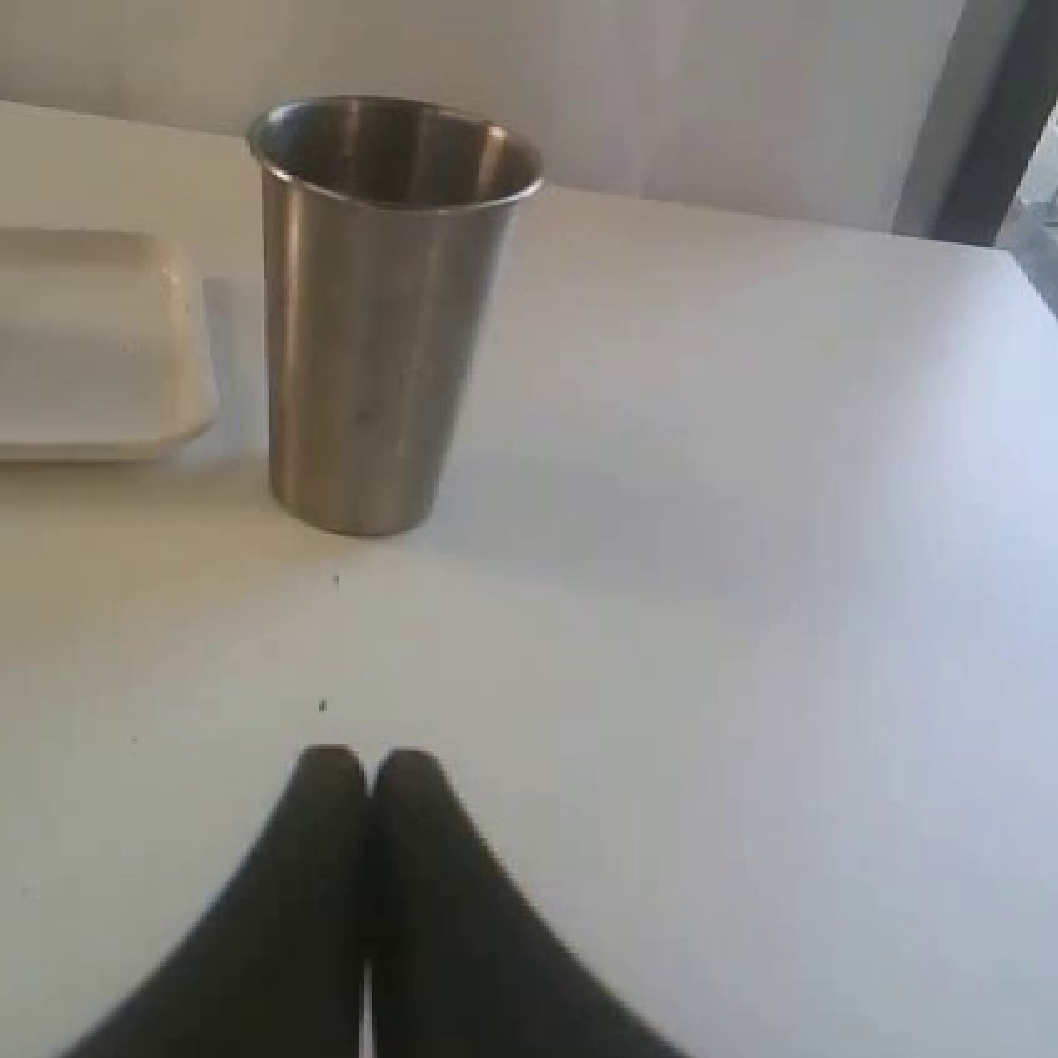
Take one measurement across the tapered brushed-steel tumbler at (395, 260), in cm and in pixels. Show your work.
Real size ~ 13.8 cm
Endpoints: (395, 101), (395, 532)
Size in pixels = 532 - 101 = 431 px
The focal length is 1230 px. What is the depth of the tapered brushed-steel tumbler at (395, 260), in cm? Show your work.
Depth = focal length * real size / size in pixels = 1230 * 13.8 / 431 = 39.4 cm
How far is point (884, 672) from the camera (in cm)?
38.6
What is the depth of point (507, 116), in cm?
68.0
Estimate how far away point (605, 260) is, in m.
0.626
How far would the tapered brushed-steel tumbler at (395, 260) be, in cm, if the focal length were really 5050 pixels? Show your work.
Depth = focal length * real size / size in pixels = 5050 * 13.8 / 431 = 161.7 cm
